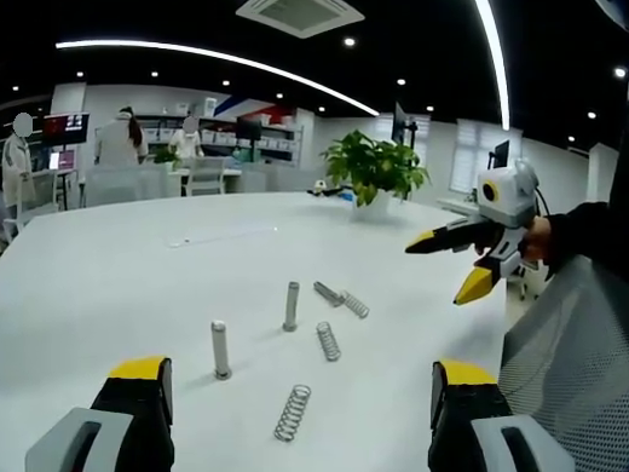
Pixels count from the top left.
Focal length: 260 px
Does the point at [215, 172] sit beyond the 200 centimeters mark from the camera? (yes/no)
Yes
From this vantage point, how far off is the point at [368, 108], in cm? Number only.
560.8
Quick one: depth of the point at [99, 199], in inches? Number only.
33.7
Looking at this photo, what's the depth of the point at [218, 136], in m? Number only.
5.441
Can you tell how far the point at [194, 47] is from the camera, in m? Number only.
2.750
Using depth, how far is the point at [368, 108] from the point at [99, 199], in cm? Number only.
604.6
